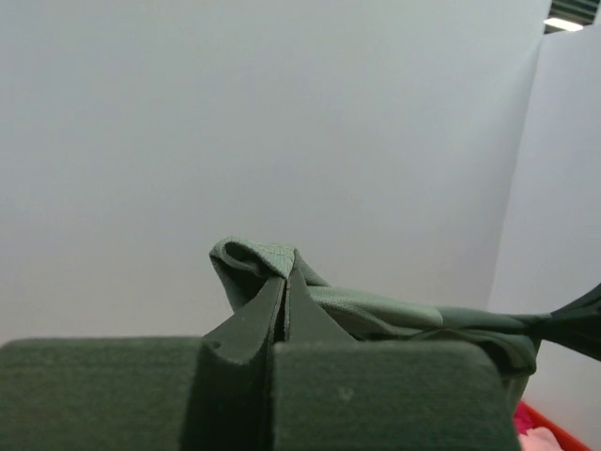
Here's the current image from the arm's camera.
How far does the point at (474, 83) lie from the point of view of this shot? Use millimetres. Roughly 797 millimetres.
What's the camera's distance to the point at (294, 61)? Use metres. Close to 0.647 metres.
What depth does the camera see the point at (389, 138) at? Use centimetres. That's 75.4 centimetres.
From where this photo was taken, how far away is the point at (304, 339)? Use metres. About 0.079 metres.
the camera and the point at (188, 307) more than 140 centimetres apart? no
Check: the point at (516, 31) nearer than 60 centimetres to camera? no
